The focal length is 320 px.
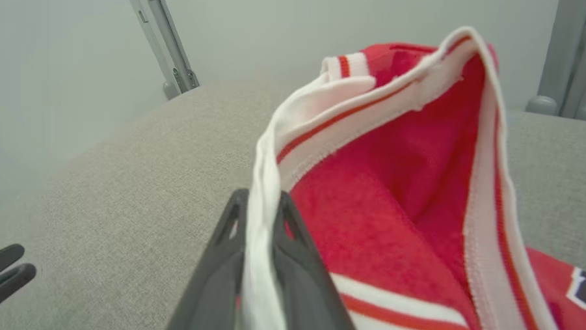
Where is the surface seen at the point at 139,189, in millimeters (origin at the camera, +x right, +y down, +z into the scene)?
(-166, 26, 329)

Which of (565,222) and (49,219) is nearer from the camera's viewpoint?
(565,222)

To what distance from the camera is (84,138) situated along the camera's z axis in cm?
81.8

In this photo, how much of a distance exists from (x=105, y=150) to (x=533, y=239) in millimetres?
474

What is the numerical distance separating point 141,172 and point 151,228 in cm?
10.5

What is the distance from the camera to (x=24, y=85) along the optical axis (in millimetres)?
672

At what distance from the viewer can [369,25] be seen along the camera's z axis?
0.646 m

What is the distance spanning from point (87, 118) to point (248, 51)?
19.06 inches

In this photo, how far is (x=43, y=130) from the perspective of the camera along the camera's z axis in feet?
2.371

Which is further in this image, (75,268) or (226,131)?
(226,131)

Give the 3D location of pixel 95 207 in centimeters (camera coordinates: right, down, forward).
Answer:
(-21.4, 4.6, 32.1)

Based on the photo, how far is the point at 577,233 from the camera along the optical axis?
0.206 m

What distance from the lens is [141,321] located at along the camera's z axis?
0.207 metres

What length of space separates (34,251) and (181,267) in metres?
0.185

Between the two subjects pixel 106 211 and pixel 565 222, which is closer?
pixel 565 222

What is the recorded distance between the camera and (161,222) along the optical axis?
279mm

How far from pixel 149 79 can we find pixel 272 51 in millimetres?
429

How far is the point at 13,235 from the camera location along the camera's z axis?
1.046ft

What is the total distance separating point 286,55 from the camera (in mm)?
807

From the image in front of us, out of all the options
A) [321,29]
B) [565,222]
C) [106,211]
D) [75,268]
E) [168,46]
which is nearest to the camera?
[565,222]

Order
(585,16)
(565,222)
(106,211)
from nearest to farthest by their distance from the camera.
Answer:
(565,222) < (106,211) < (585,16)

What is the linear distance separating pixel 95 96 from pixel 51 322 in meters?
0.776

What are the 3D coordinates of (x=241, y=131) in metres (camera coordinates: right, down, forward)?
(-0.062, -0.040, 0.384)
